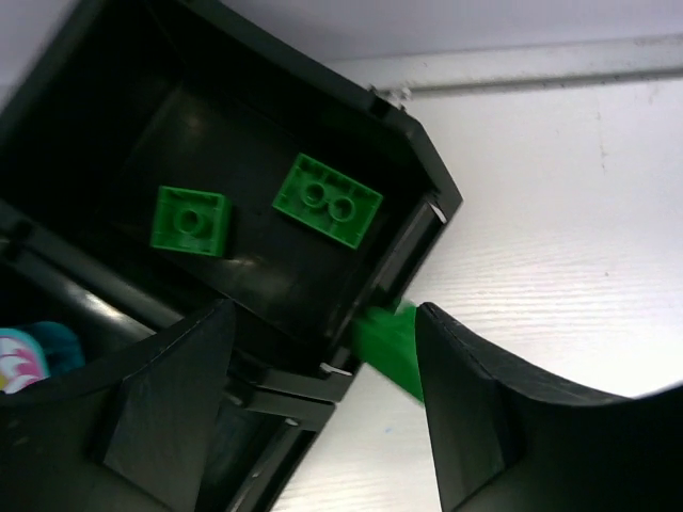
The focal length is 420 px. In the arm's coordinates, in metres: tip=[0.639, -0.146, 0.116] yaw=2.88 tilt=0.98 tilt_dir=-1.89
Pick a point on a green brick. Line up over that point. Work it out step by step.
Green brick: pixel (318, 196)
Spot straight below the gripper: (315, 306)
Gap right in the image ≈ 0.000 m
Gap up in the image ≈ 0.056 m
Image right, in the arm's axes = (cos(yaw), sin(yaw)) = (cos(2.88), sin(2.88)) = (-0.966, 0.259)
Image up, in the arm's axes = (-sin(yaw), cos(yaw)) = (-0.259, -0.966)
Move = gap right × image right + gap up × image up = 0.000 × (-0.966, 0.259) + 0.056 × (-0.259, -0.966) = (-0.015, -0.054) m
Target = tip + move = (0.639, -0.146) + (-0.015, -0.054) = (0.624, -0.200) m
Length of the move = √((-0.015)² + (-0.054)²) = 0.056 m
Lined up already (within 0.02 m)? 0.056 ≥ 0.02, so no
